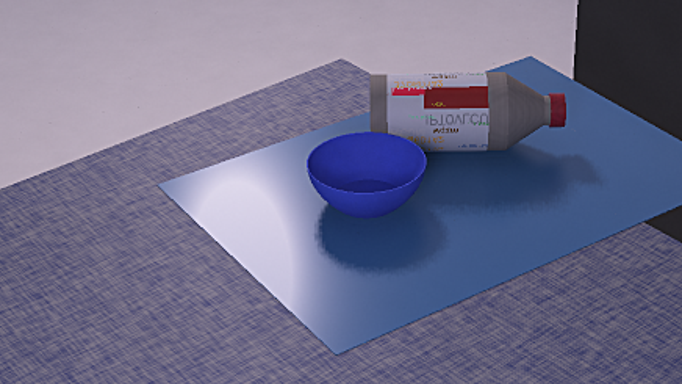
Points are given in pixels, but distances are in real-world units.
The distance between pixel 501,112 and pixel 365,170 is 128 mm.
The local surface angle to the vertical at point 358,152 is 28°.
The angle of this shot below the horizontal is 32°.
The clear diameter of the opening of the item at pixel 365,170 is 98 mm.
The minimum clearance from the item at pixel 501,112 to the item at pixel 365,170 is 5 mm.
